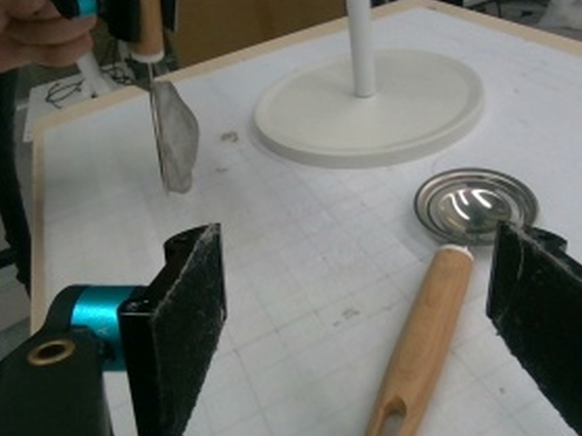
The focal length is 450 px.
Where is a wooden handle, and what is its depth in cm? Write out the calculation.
Location: (428, 328)
Edge pixels: (395, 351), (440, 368)
Apparent span = √((440 - 395)² + (368 - 351)²) = 48 px
Real span ≈ 2.1 cm
Depth = focal length × real span / apparent span = 450 × 2.1 / 48 = 19.7 cm
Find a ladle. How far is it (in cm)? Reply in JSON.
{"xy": [468, 199], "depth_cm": 28.2}
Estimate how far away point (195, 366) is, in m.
0.084
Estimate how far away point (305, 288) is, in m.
0.263
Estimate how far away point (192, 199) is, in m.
0.351
